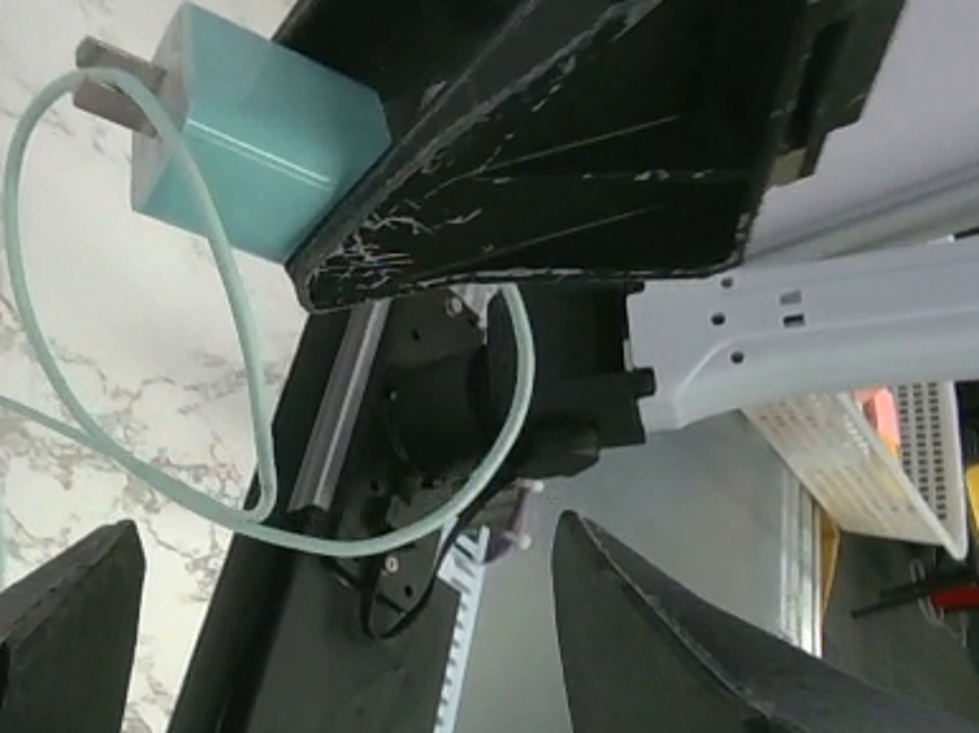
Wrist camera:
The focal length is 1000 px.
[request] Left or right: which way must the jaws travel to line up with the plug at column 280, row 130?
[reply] left
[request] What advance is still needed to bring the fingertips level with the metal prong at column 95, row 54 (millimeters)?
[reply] 81
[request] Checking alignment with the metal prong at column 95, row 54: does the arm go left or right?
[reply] left
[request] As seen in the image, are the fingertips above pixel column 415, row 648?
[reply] yes
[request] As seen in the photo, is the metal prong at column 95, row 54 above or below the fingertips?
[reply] above
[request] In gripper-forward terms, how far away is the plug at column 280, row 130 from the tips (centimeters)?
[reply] 6.5
